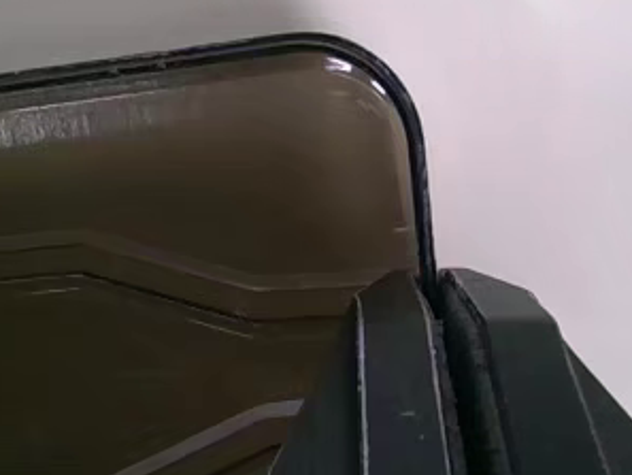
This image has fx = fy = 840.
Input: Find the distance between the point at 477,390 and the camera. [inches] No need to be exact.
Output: I'd say 3 inches.
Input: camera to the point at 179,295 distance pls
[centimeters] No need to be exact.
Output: I'd estimate 11 centimeters.
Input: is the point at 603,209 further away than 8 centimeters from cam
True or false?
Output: true
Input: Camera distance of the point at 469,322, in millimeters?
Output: The camera is 78 millimeters from the point at 469,322.
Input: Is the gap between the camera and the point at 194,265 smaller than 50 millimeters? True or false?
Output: false
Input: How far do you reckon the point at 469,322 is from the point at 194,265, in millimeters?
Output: ~41 millimeters
